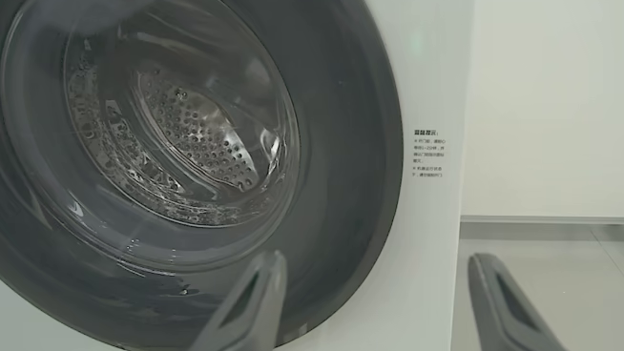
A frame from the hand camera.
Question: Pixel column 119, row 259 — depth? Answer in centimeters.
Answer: About 51.5 cm.

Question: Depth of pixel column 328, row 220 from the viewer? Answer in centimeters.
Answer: About 42.9 cm.

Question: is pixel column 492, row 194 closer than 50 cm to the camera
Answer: Nope.

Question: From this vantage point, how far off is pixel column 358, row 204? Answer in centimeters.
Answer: About 41.0 cm.

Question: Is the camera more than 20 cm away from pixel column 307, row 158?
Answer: Yep.

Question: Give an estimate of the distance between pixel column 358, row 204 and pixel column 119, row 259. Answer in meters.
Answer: About 0.276 m.

